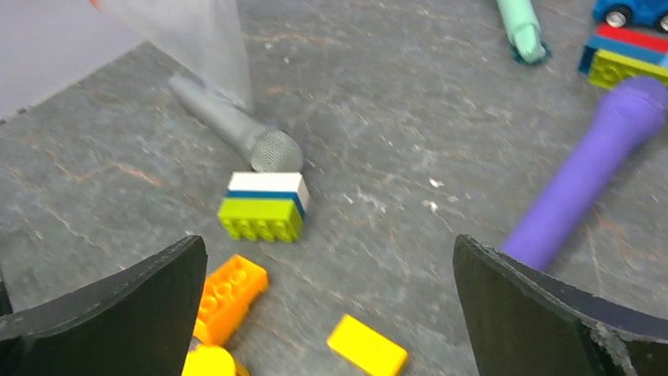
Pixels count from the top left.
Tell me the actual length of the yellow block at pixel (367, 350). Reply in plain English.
The true length of the yellow block at pixel (367, 350), not its pixel size, is 5.3 cm.

